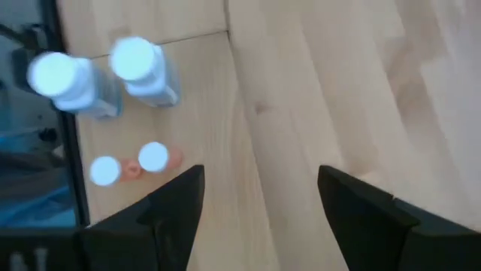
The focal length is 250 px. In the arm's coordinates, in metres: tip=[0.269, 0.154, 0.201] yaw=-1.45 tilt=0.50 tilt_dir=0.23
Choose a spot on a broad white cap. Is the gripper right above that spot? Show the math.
Broad white cap: at (52, 71)
Spot straight below the gripper: (256, 170)
Offset right in the picture ≈ -0.173 m
Offset up in the picture ≈ 0.082 m
Picture right, in the arm's axes = (cos(yaw), sin(yaw)) = (cos(-1.45), sin(-1.45)) = (0.121, -0.993)
Picture up, in the arm's axes = (-sin(yaw), cos(yaw)) = (0.993, 0.121)
Move = offset right * picture right + offset up * picture up = -0.173 * (0.121, -0.993) + 0.082 * (0.993, 0.121) = (0.060, 0.182) m
New position = tip + move = (0.269, 0.154) + (0.060, 0.182) = (0.329, 0.336) m
Distance to move = sqrt(0.060^2 + 0.182^2) = 0.192 m
Lined up (within 0.02 m)? 0.192 >= 0.02, so no
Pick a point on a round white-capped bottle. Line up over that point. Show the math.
Round white-capped bottle: at (140, 65)
Spot straight below the gripper: (256, 170)
Offset right in the picture ≈ -0.099 m
Offset up in the picture ≈ 0.089 m
Picture right, in the arm's axes = (cos(yaw), sin(yaw)) = (cos(-1.45), sin(-1.45)) = (0.121, -0.993)
Picture up, in the arm's axes = (-sin(yaw), cos(yaw)) = (0.993, 0.121)
Move = offset right * picture right + offset up * picture up = -0.099 * (0.121, -0.993) + 0.089 * (0.993, 0.121) = (0.076, 0.109) m
New position = tip + move = (0.269, 0.154) + (0.076, 0.109) = (0.345, 0.263) m
Distance to move = sqrt(0.076^2 + 0.109^2) = 0.133 m
Lined up before the move (within 0.02 m)? 0.133 >= 0.02, so no
